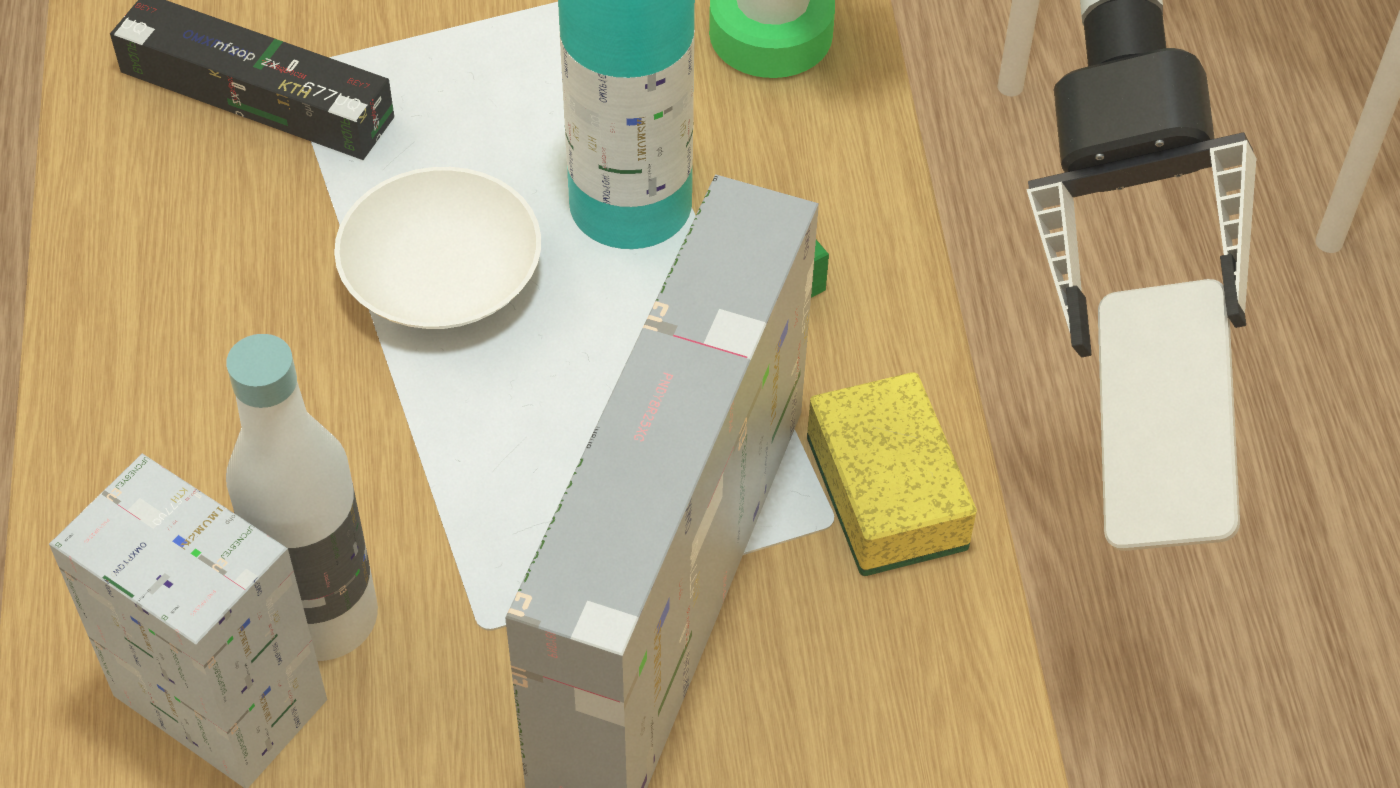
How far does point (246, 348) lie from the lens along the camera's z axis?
103.6 cm

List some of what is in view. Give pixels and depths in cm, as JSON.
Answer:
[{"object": "box", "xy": [254, 76], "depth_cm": 139.7}]

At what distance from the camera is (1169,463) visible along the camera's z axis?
3.934 ft

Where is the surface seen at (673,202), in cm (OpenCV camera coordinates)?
(-1.6, -11.5, 134.8)

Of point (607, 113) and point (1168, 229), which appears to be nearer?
point (607, 113)

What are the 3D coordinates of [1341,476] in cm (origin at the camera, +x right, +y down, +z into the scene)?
(61.6, 7.9, 215.9)

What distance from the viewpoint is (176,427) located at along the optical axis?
1290 millimetres

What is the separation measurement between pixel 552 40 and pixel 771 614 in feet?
1.473

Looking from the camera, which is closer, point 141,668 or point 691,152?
point 141,668

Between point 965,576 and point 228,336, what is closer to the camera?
point 965,576

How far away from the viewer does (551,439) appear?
4.217ft

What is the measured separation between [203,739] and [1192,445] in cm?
53.8

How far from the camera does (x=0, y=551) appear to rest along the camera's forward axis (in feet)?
6.867

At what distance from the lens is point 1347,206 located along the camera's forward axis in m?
2.259

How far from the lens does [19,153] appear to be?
2378 mm

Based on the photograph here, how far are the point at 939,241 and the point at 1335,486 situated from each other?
3.021 ft

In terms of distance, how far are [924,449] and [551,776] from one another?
280 mm

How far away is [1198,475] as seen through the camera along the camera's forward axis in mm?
1190
